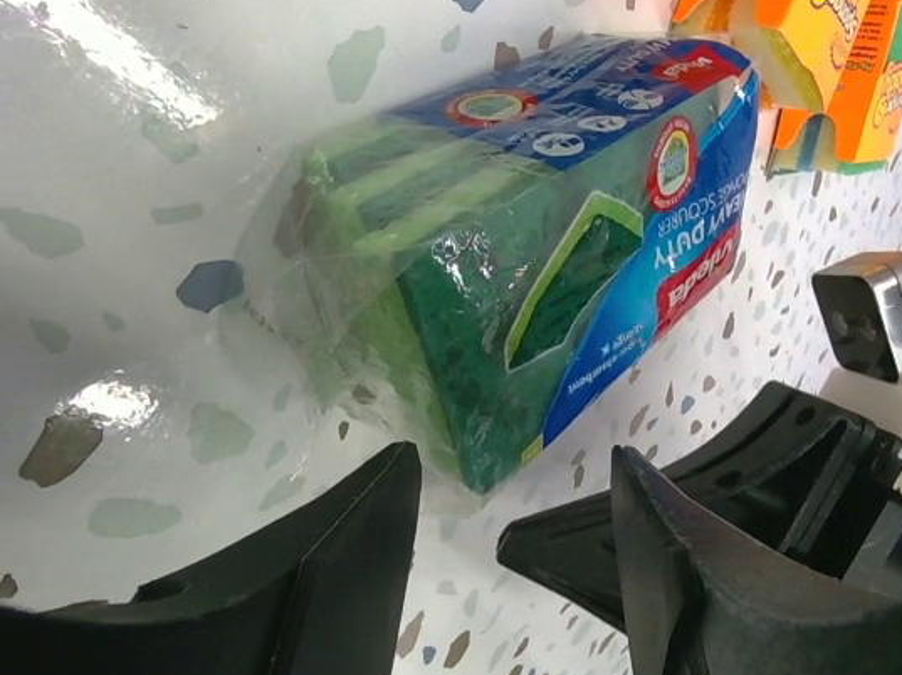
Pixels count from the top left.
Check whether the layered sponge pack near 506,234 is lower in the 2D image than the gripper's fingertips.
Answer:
no
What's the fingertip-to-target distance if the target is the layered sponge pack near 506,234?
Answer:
5.1 cm
